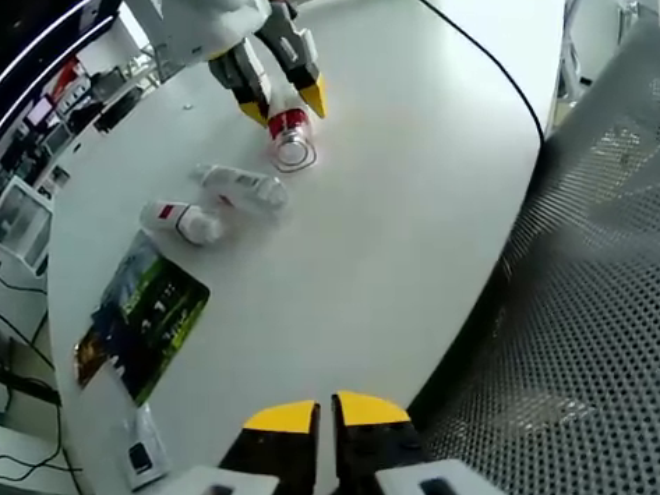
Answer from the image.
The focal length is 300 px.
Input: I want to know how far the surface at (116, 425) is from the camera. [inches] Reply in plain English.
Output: The surface at (116, 425) appears at a camera distance of 6.5 in.
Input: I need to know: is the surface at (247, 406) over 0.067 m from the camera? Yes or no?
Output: yes
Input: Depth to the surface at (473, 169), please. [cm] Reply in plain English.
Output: The distance between the lens and the surface at (473, 169) is 20.3 cm.
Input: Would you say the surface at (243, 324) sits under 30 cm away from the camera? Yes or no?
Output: yes
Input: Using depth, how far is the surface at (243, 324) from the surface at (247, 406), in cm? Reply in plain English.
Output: The surface at (243, 324) and the surface at (247, 406) are 5.6 cm apart.
